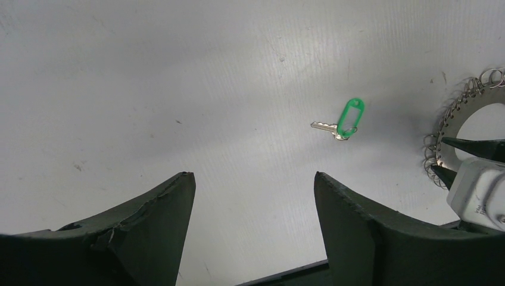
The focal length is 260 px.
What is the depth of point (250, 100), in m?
0.300
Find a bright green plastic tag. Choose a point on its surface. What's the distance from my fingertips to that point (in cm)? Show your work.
Where the fingertips would meet: at (253, 177), depth ≈ 14.9 cm
Bright green plastic tag: at (355, 107), depth ≈ 31.2 cm
Ahead = object depth − fingertip depth = 31.2 − 14.9 = 16.3 cm
Right of the fingertips ≈ 12.1 cm
Down from the fingertips ≈ -6.4 cm
Distance = √(ahead² + right² + down²) = √(16.3² + 12.1² + (-6.4)²) = 21.3 cm
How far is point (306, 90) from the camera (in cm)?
30.1
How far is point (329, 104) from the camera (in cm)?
30.9
